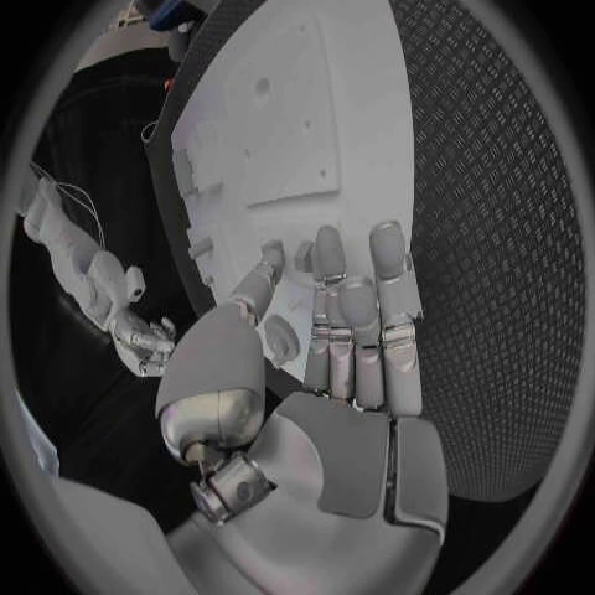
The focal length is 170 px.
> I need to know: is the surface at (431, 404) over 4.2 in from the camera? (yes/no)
Yes
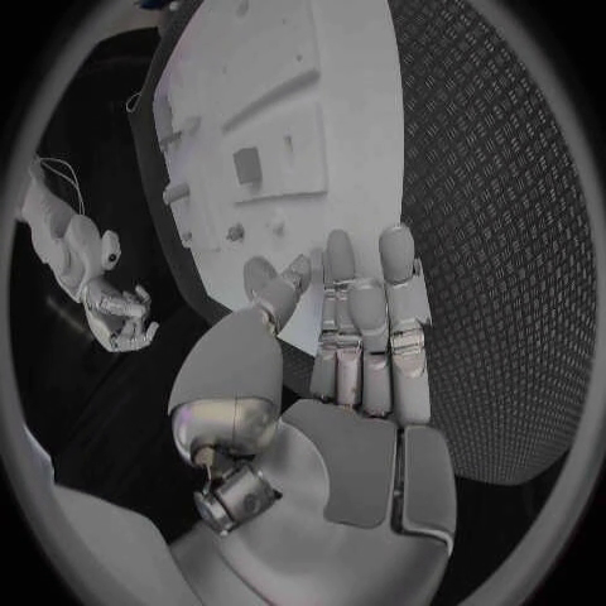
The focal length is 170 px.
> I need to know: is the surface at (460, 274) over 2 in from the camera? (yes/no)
Yes
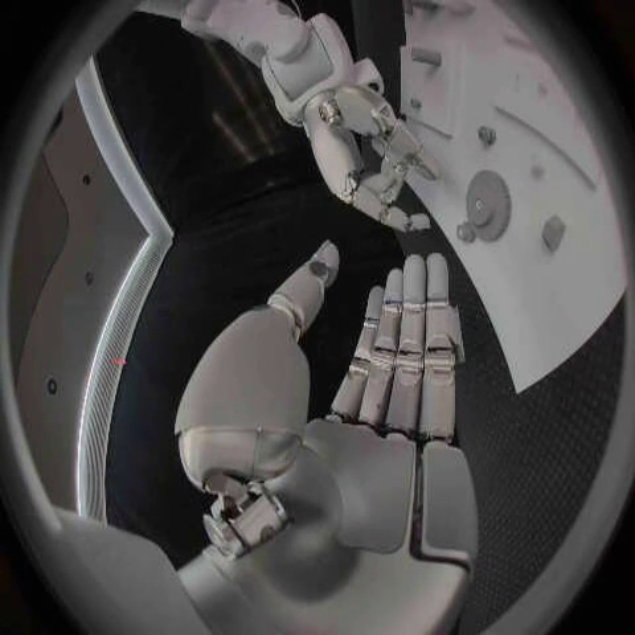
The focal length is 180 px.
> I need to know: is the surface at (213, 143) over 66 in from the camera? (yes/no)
No
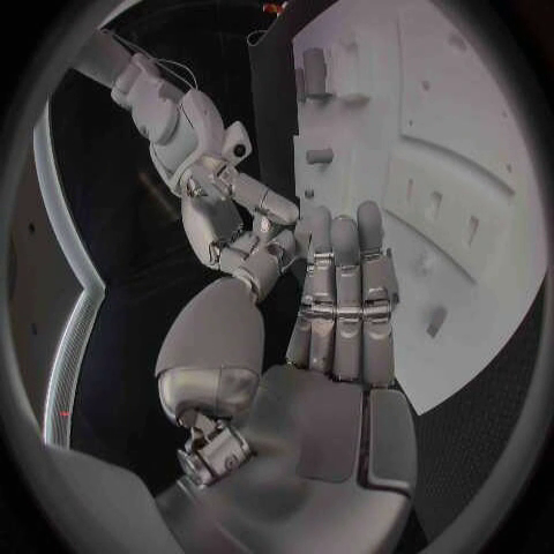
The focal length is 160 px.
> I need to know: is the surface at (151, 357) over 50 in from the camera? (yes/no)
No
